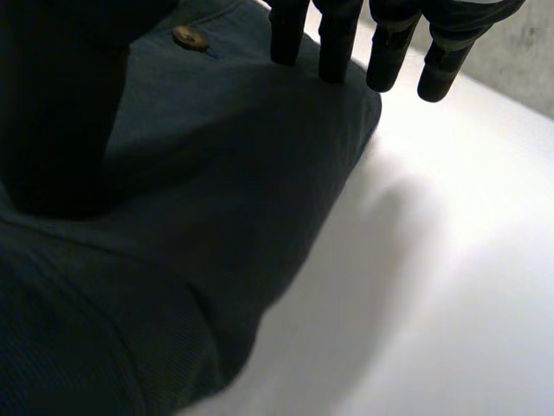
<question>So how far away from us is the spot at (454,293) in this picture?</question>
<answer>The spot at (454,293) sits about 0.163m away.</answer>
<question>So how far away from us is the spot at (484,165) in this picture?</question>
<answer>The spot at (484,165) sits about 0.276m away.</answer>
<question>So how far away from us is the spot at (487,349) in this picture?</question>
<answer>The spot at (487,349) sits about 0.145m away.</answer>
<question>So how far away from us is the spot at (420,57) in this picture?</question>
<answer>The spot at (420,57) sits about 0.498m away.</answer>
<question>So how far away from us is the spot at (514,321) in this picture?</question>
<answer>The spot at (514,321) sits about 0.160m away.</answer>
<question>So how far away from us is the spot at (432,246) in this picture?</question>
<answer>The spot at (432,246) sits about 0.184m away.</answer>
